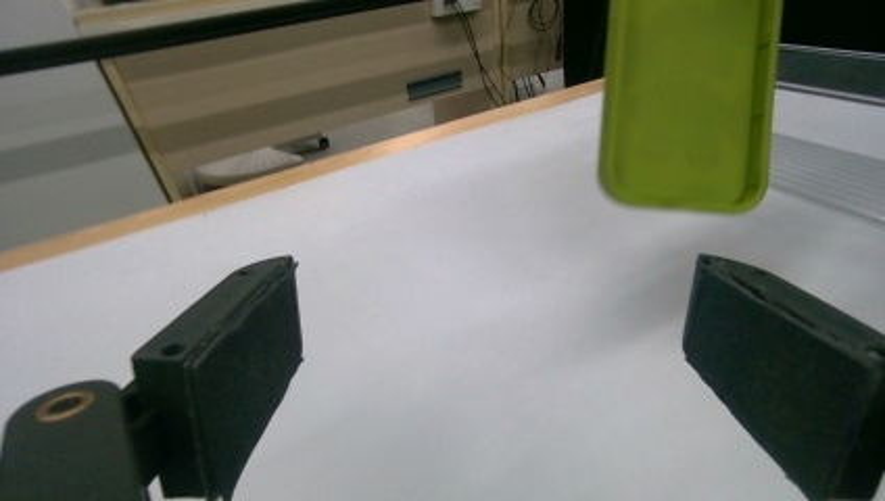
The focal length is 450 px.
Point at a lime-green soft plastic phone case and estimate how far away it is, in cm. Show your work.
Pixel: (691, 46)
Endpoints: (605, 95), (770, 107)
Span in pixels = √((770 − 605)² + (107 − 95)²) = 165 px
Real span ≈ 7.7 cm
Depth = focal length × real span ÷ span in pixels = 450 × 7.7 ÷ 165 = 21.0 cm
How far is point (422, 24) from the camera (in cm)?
144.4
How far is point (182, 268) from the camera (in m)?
0.328
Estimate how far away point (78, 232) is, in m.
0.443
